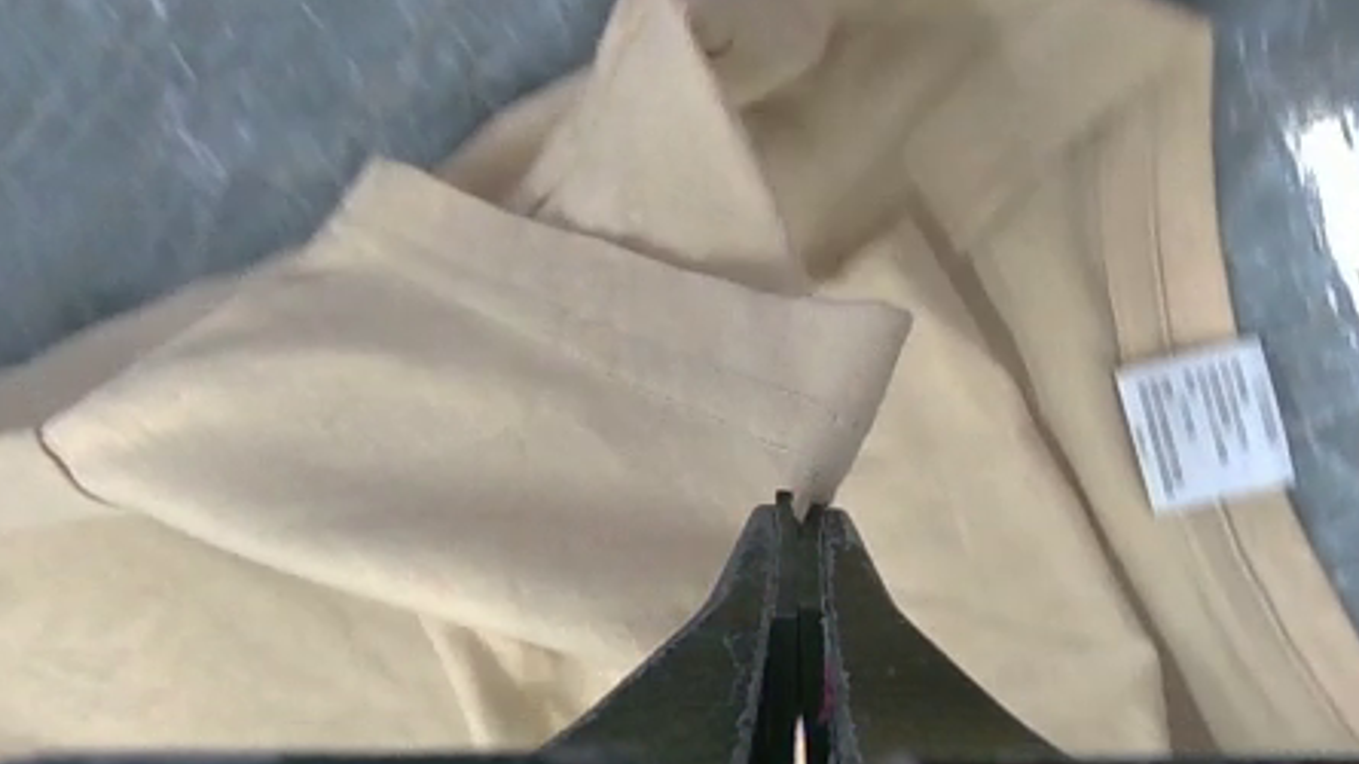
Operator: Tell me how wide the small white label is.
Robot: Approx. 29 mm
Operator: Judging from the image, how far is the tan cloth at pixel (786, 145) from the small white label at pixel (1201, 411)?
Robot: Approx. 103 mm
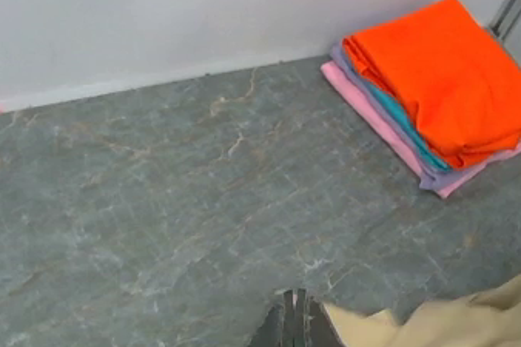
Operator: Tell me how wide the cloth at pixel (463, 91) is.
Robot: Approx. 229 mm
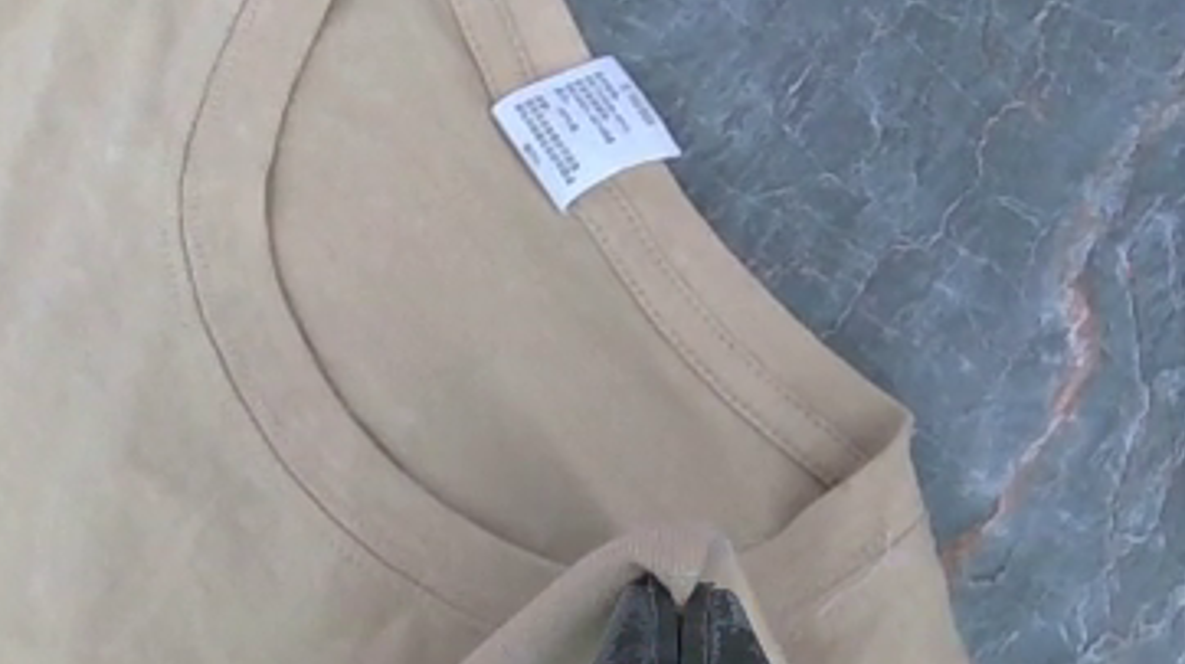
Operator: Tell me how wide the white label is.
Robot: Approx. 30 mm
